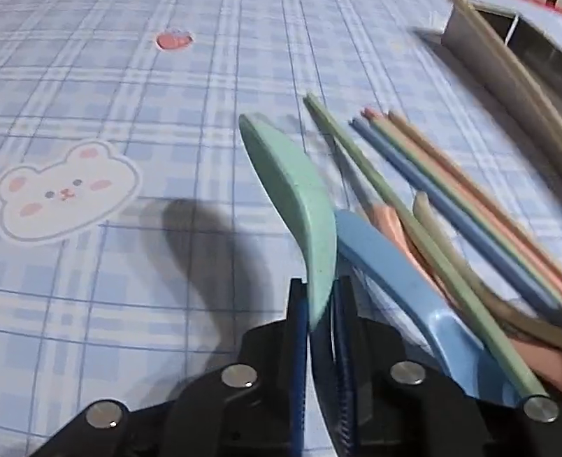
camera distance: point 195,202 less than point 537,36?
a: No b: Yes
b
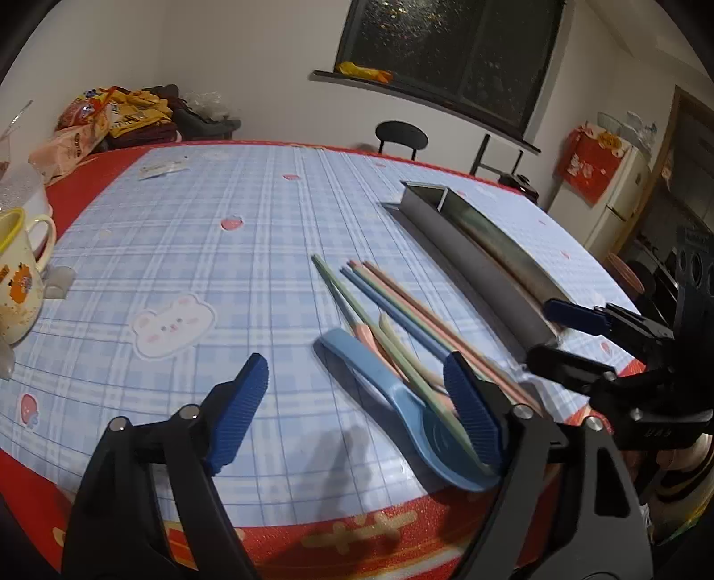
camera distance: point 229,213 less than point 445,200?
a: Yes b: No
a
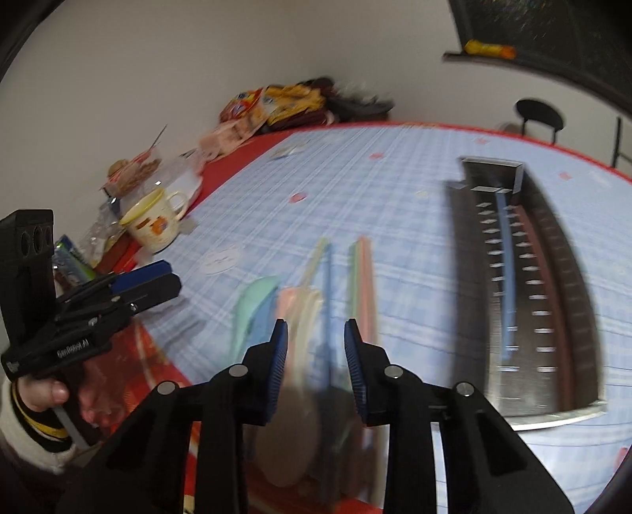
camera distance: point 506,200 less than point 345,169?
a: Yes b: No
a
